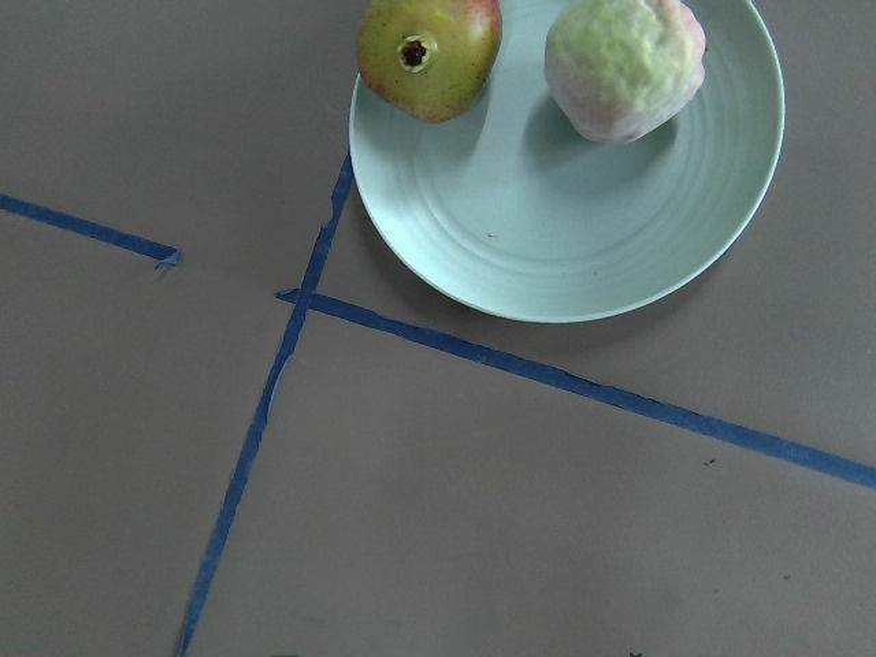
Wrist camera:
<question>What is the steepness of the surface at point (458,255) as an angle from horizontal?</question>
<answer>35 degrees</answer>
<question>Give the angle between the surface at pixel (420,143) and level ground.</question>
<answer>20 degrees</answer>
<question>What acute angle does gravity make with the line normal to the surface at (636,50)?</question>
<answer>22 degrees</answer>
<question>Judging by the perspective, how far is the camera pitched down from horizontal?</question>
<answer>77 degrees</answer>
